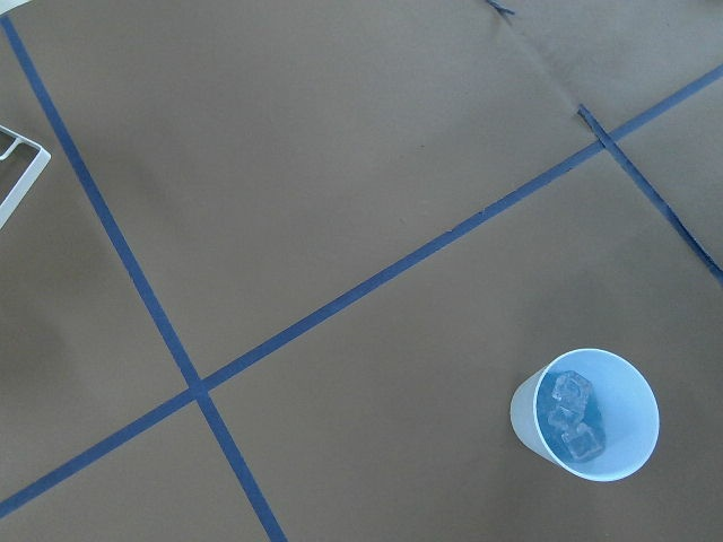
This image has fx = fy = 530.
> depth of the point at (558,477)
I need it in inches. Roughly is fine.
approximately 15 inches
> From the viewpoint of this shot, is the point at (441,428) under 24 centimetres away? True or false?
false
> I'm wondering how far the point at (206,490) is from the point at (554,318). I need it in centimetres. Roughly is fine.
approximately 29 centimetres
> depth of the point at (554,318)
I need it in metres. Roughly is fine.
approximately 0.42 metres
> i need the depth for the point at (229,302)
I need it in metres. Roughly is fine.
approximately 0.42 metres
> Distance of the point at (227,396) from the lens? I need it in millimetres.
approximately 396 millimetres
